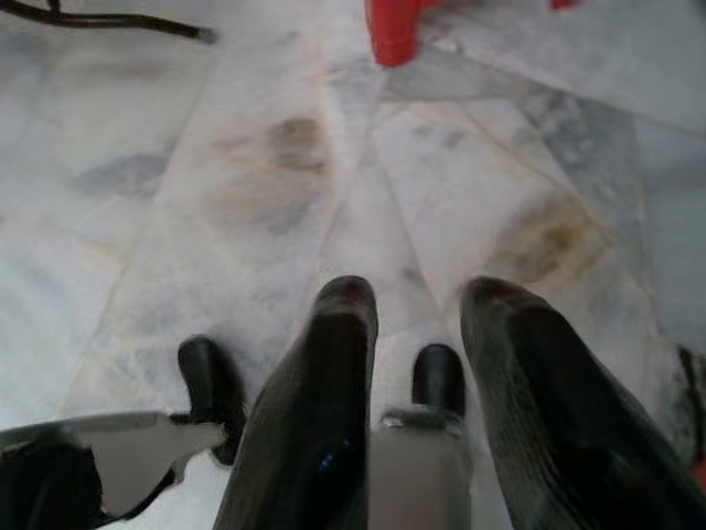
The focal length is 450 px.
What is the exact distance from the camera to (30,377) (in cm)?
73.3

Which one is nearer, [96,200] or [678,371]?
[678,371]

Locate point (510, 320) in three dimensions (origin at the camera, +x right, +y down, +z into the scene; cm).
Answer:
(2.7, 1.1, 7.5)

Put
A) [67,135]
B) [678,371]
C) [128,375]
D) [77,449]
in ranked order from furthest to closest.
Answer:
[67,135] > [128,375] > [678,371] > [77,449]

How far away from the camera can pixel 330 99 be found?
0.739m

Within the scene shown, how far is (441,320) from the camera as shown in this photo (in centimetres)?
65.1

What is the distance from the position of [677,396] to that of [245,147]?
2.415ft

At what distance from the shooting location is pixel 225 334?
0.690 m

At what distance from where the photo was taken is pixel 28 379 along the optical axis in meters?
0.734

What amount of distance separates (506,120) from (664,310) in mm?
352

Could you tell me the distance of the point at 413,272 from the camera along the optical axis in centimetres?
66.9

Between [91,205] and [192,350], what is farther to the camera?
[91,205]

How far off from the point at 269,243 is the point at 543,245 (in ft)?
1.359

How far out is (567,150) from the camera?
0.668m

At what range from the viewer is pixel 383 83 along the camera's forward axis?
0.729 m

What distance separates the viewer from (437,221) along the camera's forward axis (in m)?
0.677

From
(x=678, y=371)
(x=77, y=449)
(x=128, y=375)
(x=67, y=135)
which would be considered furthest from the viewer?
(x=67, y=135)

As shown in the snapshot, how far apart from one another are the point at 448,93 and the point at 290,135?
26.3cm

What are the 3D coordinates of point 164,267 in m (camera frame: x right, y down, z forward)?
(-0.305, 0.020, 0.728)

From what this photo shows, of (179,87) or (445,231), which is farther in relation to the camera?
(179,87)

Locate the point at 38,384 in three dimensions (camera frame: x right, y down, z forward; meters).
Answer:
(-0.514, 0.212, 0.728)

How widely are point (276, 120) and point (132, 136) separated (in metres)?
0.273

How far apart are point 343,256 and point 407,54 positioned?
337 mm
